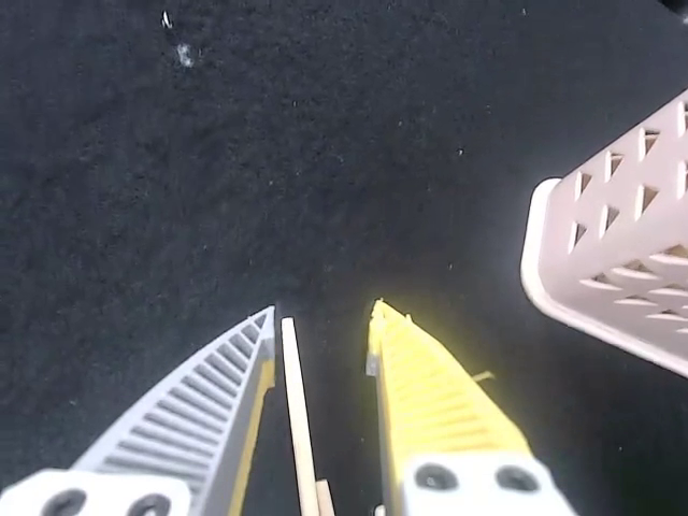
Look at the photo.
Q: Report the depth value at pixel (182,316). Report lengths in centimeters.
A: About 17.5 cm
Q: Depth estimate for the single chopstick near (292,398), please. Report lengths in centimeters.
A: About 17.2 cm
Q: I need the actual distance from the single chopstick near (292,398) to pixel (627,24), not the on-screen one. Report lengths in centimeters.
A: About 32.4 cm
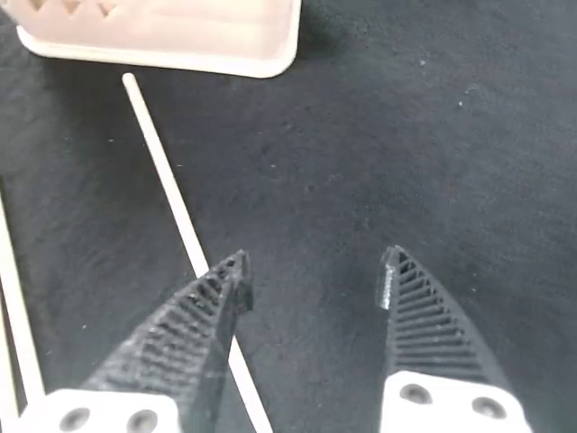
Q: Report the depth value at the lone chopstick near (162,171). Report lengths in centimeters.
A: About 19.7 cm
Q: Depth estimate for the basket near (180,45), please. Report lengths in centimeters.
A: About 20.4 cm
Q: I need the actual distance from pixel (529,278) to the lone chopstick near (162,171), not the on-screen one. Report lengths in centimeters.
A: About 17.7 cm
